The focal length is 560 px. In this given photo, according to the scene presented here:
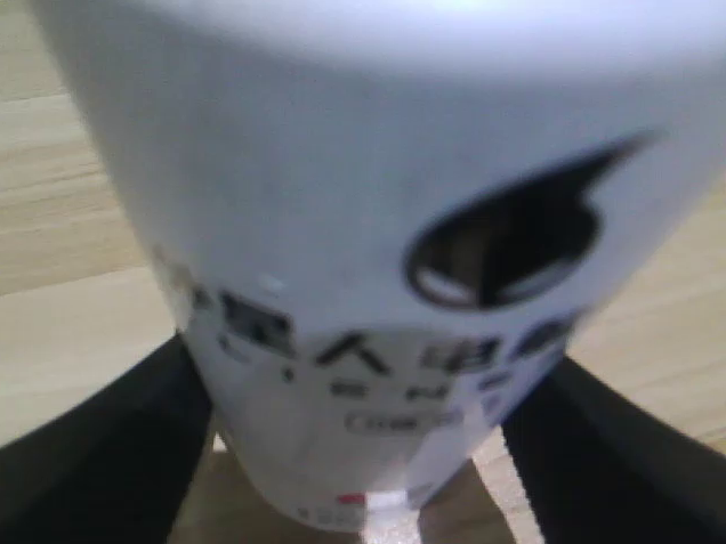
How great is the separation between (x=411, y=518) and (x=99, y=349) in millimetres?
98

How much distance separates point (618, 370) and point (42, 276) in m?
0.177

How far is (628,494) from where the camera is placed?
7.5 centimetres

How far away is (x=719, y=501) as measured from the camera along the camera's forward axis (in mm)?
64

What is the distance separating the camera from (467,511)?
14.8 centimetres

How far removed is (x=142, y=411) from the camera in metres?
0.088

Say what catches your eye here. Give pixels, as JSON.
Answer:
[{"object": "bottle", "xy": [362, 226]}]

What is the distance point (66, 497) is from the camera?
65 millimetres

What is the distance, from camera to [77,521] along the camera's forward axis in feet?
0.222

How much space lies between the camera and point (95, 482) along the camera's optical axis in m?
0.072

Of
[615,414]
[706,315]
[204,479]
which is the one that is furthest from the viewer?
[706,315]

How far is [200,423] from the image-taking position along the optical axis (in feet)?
0.382

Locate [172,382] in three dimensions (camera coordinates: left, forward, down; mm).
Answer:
(33, 99, 19)

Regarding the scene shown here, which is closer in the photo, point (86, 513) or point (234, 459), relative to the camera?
point (86, 513)

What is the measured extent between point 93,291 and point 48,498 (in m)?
0.122

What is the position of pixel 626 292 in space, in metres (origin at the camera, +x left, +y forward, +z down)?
(-0.085, 0.184, 0.007)

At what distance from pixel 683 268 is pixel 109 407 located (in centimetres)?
18.1

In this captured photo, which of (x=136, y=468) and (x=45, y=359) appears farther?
(x=45, y=359)
